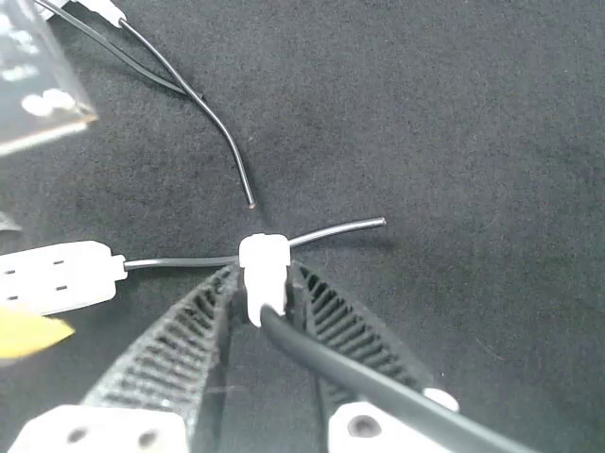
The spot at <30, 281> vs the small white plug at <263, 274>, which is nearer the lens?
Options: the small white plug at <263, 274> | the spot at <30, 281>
the small white plug at <263, 274>
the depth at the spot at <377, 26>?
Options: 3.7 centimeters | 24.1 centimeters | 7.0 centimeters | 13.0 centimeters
24.1 centimeters
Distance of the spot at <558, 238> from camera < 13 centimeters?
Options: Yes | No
No
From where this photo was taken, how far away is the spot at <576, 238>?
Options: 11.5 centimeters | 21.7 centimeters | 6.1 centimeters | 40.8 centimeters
21.7 centimeters
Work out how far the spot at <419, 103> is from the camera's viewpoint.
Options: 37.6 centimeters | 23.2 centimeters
23.2 centimeters
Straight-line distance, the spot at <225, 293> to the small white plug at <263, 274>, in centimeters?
1.5 centimeters
